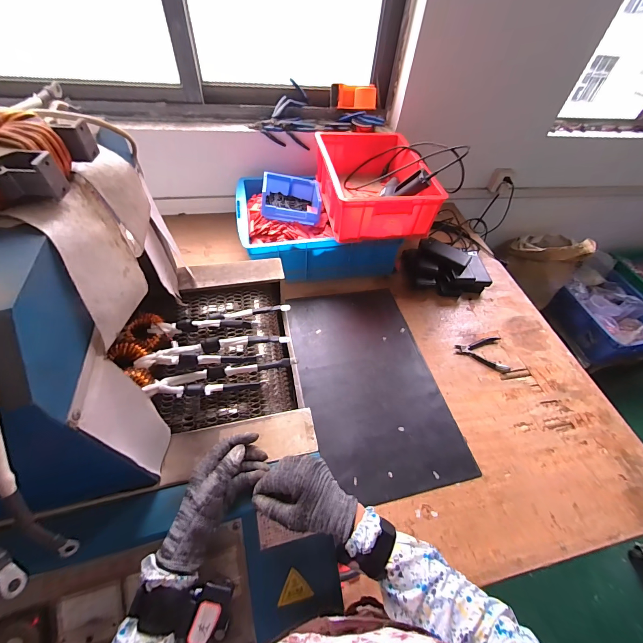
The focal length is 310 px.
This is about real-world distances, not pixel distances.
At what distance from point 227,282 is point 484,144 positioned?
5.024 feet

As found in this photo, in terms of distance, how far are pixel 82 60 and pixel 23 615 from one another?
134.6 centimetres

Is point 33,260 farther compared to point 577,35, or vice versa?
point 577,35

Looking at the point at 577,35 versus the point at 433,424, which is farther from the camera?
the point at 577,35

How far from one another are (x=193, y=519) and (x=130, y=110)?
111.0cm

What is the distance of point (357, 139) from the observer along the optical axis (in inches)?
39.28

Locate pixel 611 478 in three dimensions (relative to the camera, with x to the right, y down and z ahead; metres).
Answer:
(0.636, 0.343, 0.657)

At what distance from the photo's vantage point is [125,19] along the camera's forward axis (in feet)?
3.105

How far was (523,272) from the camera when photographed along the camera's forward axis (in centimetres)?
141.2

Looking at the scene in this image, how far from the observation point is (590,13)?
943 mm

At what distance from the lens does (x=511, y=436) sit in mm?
713

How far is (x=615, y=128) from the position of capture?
1204 mm

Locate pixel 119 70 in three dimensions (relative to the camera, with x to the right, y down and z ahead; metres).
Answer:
(-0.662, -0.827, 1.005)

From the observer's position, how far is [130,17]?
949 mm

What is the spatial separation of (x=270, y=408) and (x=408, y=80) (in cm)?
105.9

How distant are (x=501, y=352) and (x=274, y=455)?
2.344ft

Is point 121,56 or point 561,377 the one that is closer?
point 561,377

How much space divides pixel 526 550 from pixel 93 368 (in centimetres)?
77.4

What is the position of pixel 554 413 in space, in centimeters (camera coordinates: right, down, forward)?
(57.9, 22.8, 74.5)

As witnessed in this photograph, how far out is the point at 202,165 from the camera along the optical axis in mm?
1034

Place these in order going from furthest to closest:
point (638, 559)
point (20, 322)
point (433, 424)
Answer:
point (638, 559) > point (433, 424) > point (20, 322)

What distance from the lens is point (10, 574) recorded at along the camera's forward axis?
190mm

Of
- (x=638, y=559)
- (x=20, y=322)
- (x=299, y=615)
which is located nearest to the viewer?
(x=20, y=322)
